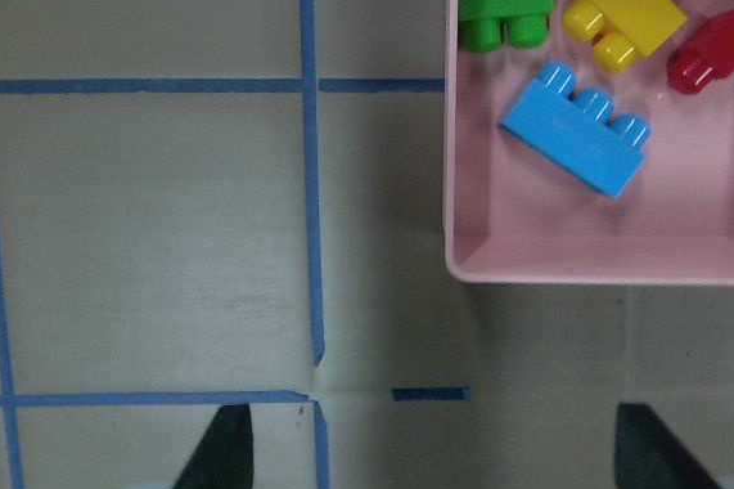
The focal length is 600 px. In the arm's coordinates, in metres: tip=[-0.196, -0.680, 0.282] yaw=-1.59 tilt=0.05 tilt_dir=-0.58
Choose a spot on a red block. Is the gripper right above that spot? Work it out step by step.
Red block: at (726, 40)
Spot straight below the gripper: (401, 247)
Error right in the picture ≈ 0.221 m
Error up in the picture ≈ 0.141 m
Picture right, in the arm's axes = (cos(yaw), sin(yaw)) = (cos(-1.59), sin(-1.59)) = (-0.019, -1.000)
Picture up, in the arm's axes = (-sin(yaw), cos(yaw)) = (1.000, -0.019)
Move = error right × picture right + error up × picture up = 0.221 × (-0.019, -1.000) + 0.141 × (1.000, -0.019) = (0.137, -0.224) m
New position = tip + move = (-0.196, -0.680) + (0.137, -0.224) = (-0.059, -0.904) m
Distance to move = √(0.137² + (-0.224)²) = 0.263 m
Lined up (within 0.02 m)? 0.263 ≥ 0.02, so no
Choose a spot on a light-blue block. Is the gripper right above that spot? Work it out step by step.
Light-blue block: at (570, 130)
Spot straight below the gripper: (401, 247)
Error right in the picture ≈ 0.115 m
Error up in the picture ≈ 0.083 m
Picture right, in the arm's axes = (cos(yaw), sin(yaw)) = (cos(-1.59), sin(-1.59)) = (-0.019, -1.000)
Picture up, in the arm's axes = (-sin(yaw), cos(yaw)) = (1.000, -0.019)
Move = error right × picture right + error up × picture up = 0.115 × (-0.019, -1.000) + 0.083 × (1.000, -0.019) = (0.081, -0.117) m
New position = tip + move = (-0.196, -0.680) + (0.081, -0.117) = (-0.115, -0.797) m
Distance to move = √(0.081² + (-0.117)²) = 0.142 m
Lined up (within 0.02 m)? 0.142 ≥ 0.02, so no
